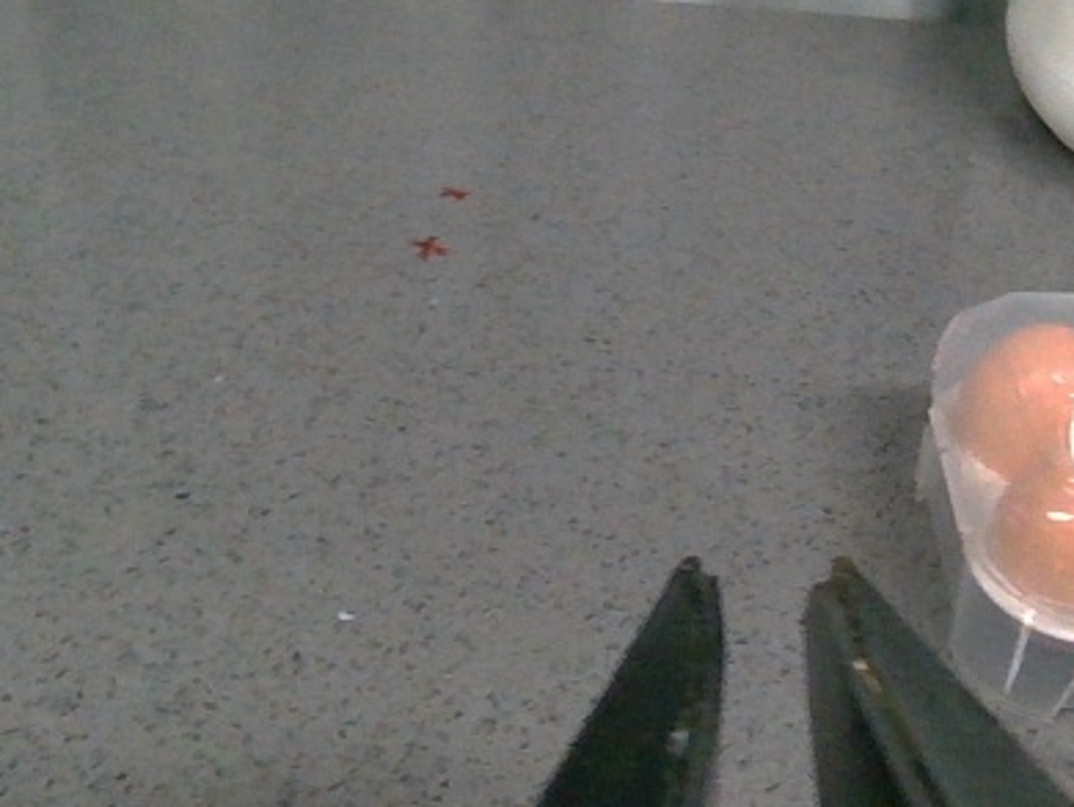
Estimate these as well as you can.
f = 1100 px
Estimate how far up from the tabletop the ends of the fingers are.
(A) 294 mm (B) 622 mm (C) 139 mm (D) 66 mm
C
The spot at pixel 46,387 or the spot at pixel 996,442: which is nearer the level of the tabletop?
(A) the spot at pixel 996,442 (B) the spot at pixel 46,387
B
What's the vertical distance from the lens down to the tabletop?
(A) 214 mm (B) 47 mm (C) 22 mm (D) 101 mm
A
